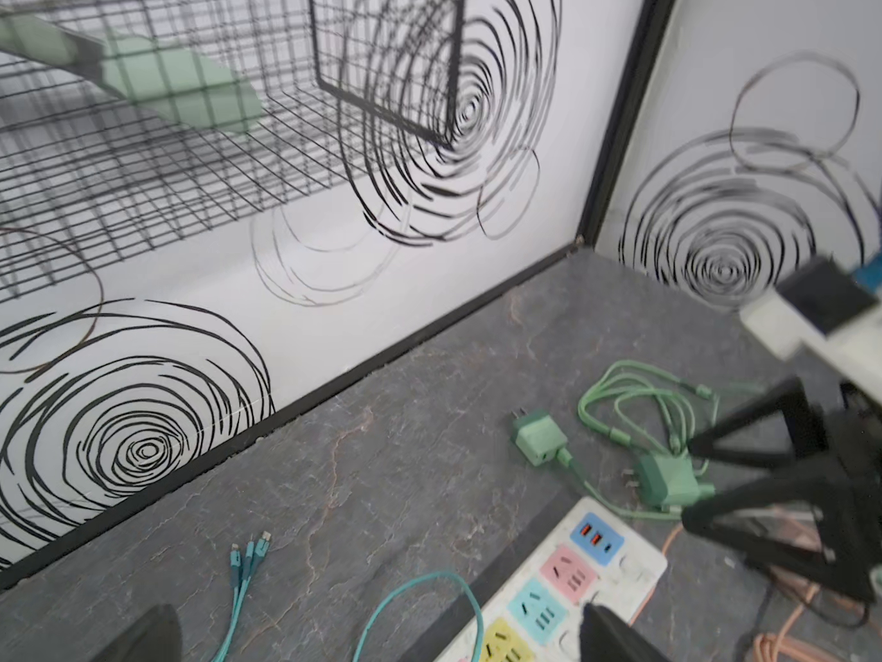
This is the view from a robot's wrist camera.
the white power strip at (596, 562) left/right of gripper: right
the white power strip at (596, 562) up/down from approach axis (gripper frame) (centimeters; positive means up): -20.5
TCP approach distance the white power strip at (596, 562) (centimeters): 19.3
